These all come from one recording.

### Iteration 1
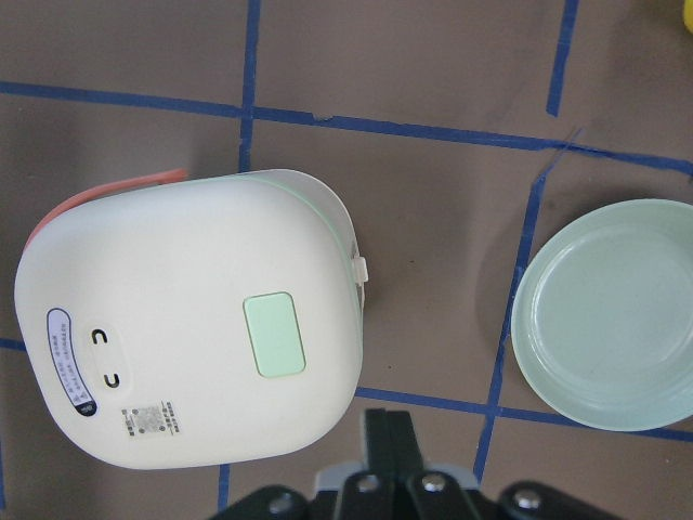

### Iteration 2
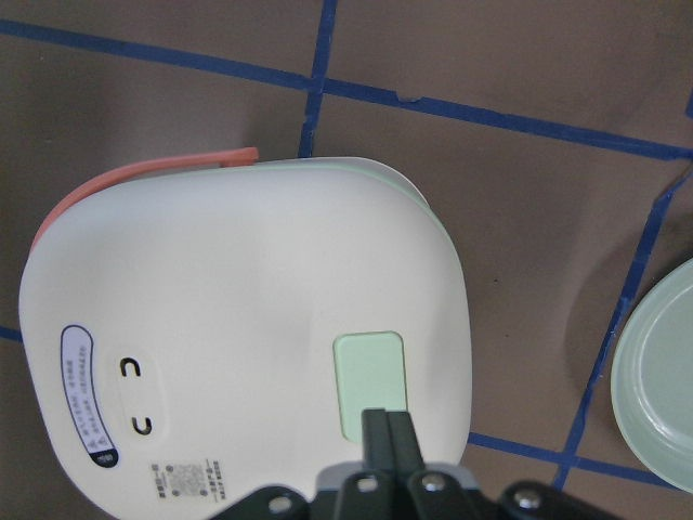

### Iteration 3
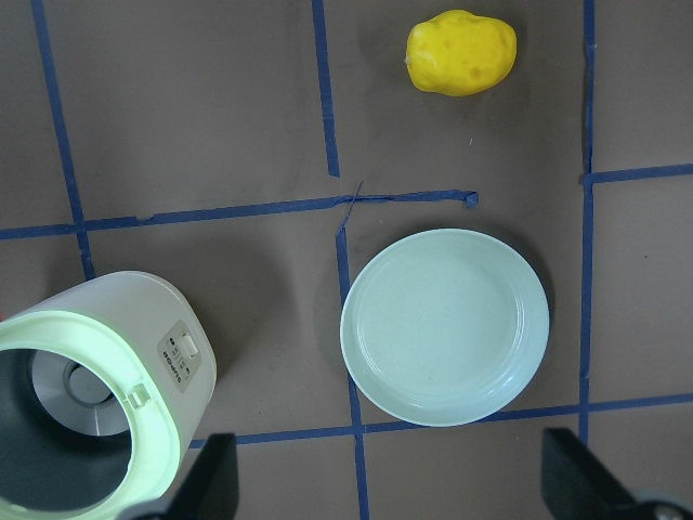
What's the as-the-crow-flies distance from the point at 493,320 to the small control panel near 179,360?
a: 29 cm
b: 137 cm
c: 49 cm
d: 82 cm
a: 29 cm

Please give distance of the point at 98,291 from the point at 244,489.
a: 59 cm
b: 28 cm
b: 28 cm

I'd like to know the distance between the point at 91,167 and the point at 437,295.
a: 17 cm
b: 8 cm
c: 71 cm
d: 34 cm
d: 34 cm

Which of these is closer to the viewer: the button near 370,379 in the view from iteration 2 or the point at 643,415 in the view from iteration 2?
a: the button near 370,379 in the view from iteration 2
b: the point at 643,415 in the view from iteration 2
a: the button near 370,379 in the view from iteration 2

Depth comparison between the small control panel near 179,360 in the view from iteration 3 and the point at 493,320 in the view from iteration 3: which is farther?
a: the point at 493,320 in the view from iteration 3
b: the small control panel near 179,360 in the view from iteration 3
a: the point at 493,320 in the view from iteration 3

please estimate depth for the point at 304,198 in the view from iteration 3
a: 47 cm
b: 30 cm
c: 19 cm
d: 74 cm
a: 47 cm

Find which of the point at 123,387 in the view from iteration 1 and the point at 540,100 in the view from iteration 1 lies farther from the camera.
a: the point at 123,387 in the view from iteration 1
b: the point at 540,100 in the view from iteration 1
b: the point at 540,100 in the view from iteration 1

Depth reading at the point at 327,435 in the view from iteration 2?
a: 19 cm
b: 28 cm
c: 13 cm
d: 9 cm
a: 19 cm

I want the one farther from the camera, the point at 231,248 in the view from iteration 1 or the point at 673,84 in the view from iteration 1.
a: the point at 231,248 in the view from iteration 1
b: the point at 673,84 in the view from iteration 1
b: the point at 673,84 in the view from iteration 1

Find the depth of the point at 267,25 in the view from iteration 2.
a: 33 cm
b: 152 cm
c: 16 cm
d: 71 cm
a: 33 cm

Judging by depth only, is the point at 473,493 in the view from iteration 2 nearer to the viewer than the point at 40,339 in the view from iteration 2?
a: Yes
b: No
a: Yes

